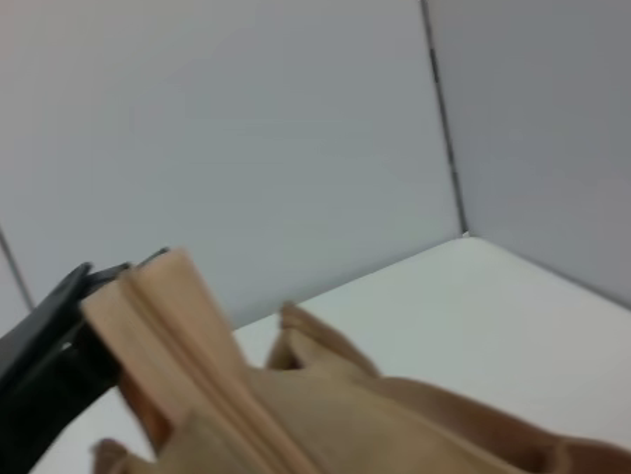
Query: Give me the depth of pixel (368, 298). Report lengths in cm.
Result: 77.4 centimeters
Query: how about pixel (307, 90), is it farther than 200 centimeters from the camera
Result: No
Query: what's the real distance pixel (39, 94) to pixel (368, 298)
Report lengths in cm.
Result: 33.0 centimeters
